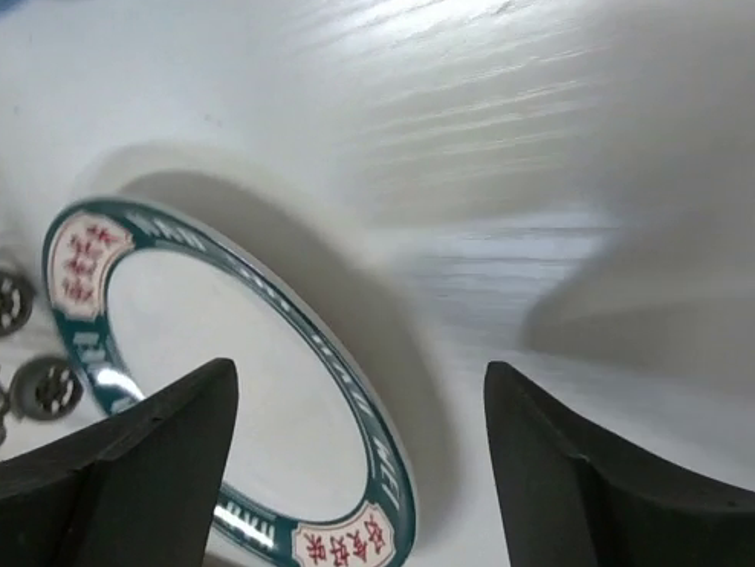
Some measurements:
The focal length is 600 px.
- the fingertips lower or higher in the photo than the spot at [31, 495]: higher
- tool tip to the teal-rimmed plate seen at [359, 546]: 11.1 cm
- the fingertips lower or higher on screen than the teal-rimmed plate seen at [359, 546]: higher
